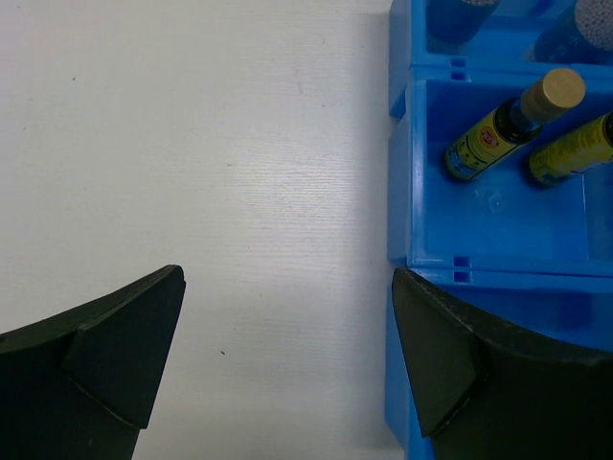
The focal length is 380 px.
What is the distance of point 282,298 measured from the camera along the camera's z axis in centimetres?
36.5

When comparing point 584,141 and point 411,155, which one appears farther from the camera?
point 584,141

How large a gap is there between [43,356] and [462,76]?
0.309m

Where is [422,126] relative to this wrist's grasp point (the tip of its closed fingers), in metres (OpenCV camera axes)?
(0.096, -0.096, 0.127)

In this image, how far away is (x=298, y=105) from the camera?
39.1 cm

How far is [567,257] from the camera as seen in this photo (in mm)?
375

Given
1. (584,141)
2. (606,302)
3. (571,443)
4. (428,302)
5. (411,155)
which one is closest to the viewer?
(571,443)

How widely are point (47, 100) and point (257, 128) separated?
0.220 metres

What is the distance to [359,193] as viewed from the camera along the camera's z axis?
381 mm

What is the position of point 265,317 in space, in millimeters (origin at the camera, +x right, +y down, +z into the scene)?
(-32, 81, 362)

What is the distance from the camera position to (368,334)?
363 mm

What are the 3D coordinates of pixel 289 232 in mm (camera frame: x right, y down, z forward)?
(-9, -1, 374)

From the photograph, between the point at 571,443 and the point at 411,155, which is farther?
the point at 411,155

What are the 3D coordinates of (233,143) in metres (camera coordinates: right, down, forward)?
(-0.067, -0.092, 0.384)

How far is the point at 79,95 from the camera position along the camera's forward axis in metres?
0.387

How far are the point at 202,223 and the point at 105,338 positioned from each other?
0.287 meters

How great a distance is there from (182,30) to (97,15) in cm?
9.3

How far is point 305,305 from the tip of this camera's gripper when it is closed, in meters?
0.222

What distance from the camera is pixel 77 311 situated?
0.096m

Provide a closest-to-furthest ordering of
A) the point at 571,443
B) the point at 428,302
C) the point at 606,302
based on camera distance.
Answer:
the point at 571,443 → the point at 428,302 → the point at 606,302

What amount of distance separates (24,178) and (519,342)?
44.6 centimetres

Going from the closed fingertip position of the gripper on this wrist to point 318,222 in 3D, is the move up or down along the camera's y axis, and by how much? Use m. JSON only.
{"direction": "up", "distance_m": 0.028}

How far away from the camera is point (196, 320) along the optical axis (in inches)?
14.19

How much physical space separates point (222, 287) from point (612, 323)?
367mm

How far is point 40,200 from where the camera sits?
372mm

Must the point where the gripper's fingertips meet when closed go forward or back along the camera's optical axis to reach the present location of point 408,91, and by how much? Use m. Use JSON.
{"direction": "forward", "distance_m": 0.134}

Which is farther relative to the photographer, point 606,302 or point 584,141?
point 606,302
